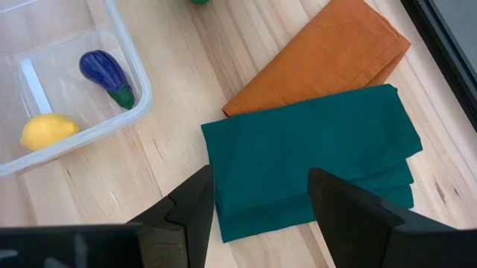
Relative to the jaws, the side-to-side position of the dark green folded cloth at column 313, row 156 is 0.075m right.
Ignoring sideways offset, the dark green folded cloth at column 313, row 156 is ahead of the fingertips along the gripper's axis by 0.151m.
